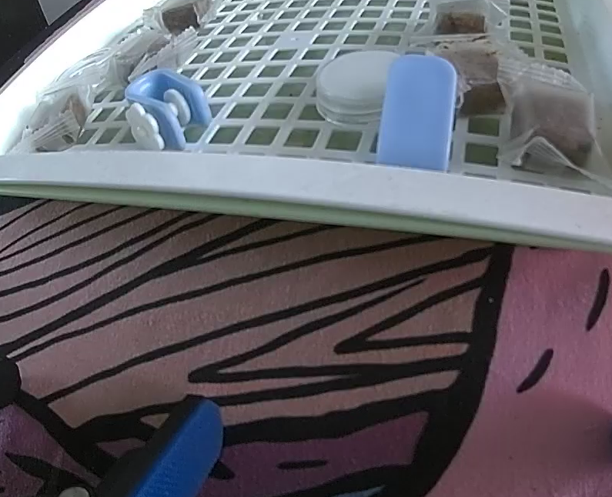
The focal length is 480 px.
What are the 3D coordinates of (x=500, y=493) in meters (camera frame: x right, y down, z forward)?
(0.043, 0.058, 0.093)

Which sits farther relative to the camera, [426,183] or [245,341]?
[245,341]

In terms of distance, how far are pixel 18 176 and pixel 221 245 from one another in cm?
8.1

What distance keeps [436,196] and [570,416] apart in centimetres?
6.5

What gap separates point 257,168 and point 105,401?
8.3 cm

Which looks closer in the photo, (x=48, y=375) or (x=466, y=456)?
(x=466, y=456)

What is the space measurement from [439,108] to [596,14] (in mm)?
131

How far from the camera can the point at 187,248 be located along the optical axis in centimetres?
16.1

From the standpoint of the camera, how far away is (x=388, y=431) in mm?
109

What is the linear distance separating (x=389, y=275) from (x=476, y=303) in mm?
27

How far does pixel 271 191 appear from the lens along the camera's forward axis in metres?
0.114

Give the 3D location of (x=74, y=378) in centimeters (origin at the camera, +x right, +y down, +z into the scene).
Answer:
(-7.8, 4.0, 13.8)

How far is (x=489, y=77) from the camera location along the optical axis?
14.7 centimetres

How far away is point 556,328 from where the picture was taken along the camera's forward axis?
11.5 centimetres

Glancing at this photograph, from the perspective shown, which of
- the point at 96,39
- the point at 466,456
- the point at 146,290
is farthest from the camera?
the point at 96,39

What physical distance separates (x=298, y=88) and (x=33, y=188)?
11.1 centimetres

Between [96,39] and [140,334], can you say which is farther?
[96,39]

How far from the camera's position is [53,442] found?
0.409 ft

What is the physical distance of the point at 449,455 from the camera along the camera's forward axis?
0.334 ft

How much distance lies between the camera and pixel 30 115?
22.9 centimetres

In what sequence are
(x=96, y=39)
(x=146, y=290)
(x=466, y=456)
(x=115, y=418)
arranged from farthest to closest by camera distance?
(x=96, y=39) > (x=146, y=290) > (x=115, y=418) > (x=466, y=456)

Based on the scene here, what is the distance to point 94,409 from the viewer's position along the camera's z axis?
12.9 centimetres

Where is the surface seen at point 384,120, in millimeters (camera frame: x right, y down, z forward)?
(21, -36, 127)
